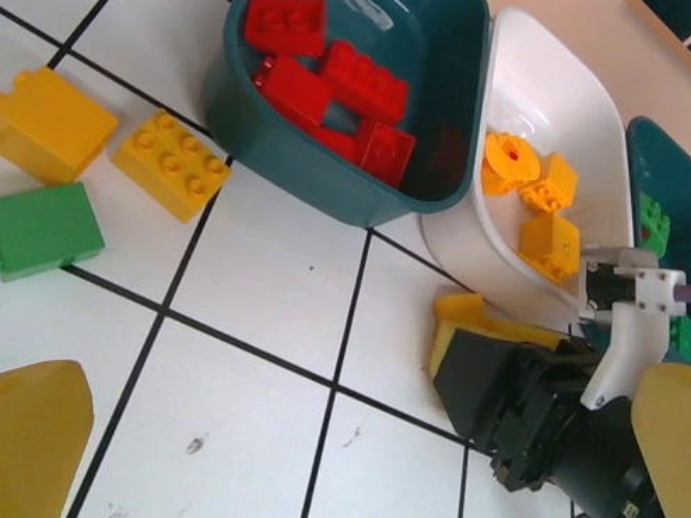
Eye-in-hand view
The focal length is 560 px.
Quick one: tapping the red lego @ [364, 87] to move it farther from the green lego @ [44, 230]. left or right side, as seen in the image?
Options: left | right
left
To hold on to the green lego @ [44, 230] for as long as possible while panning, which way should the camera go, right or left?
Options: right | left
left
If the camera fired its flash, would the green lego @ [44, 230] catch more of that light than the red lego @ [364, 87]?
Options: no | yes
yes
